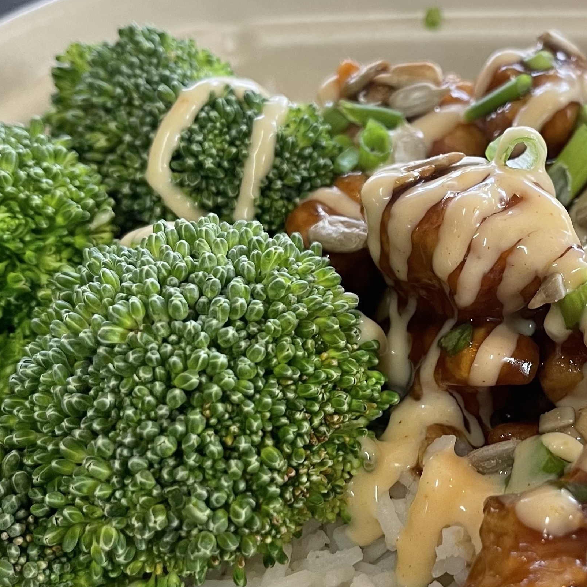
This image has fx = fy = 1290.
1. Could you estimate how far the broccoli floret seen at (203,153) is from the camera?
8.3 in
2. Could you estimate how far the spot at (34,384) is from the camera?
7.0 in
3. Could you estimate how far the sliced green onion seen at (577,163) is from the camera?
8.3 in
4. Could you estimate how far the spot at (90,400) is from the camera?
6.8 in
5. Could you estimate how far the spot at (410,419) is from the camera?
7.6 in
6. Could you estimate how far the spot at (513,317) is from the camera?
7.5 in
